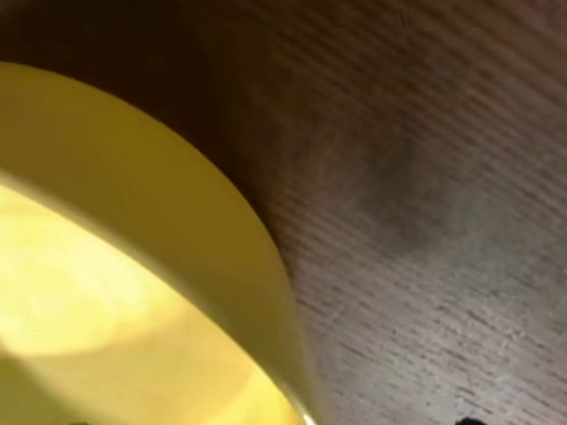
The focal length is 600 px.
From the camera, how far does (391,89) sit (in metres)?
0.093

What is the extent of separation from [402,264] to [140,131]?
52 millimetres

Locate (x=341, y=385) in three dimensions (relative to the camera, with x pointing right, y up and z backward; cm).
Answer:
(1.2, -3.7, -12.6)

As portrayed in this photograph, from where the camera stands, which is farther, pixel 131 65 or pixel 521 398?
pixel 521 398

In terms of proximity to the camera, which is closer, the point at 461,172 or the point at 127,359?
the point at 461,172

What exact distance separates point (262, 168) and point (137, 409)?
0.217 feet

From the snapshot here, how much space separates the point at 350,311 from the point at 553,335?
0.129 feet

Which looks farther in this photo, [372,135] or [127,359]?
[127,359]

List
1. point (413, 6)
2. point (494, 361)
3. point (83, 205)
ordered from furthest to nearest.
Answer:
point (494, 361)
point (413, 6)
point (83, 205)

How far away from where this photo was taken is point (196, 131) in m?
0.099

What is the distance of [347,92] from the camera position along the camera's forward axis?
0.094m

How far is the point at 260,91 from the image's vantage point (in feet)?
0.311

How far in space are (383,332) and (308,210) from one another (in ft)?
0.102

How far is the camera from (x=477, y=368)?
121 millimetres

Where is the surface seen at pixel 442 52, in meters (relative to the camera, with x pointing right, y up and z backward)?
(0.023, 0.024, -0.089)

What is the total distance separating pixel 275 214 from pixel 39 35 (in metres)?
0.047

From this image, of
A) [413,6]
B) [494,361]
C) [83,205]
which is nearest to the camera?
[83,205]

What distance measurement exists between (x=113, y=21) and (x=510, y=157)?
0.066 metres

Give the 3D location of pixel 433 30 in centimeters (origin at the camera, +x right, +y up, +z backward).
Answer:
(2.2, 2.6, -8.8)

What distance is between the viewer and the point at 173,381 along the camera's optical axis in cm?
12.6

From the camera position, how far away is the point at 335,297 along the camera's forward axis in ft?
0.375

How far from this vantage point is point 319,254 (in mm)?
110

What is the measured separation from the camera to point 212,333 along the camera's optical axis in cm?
11.8
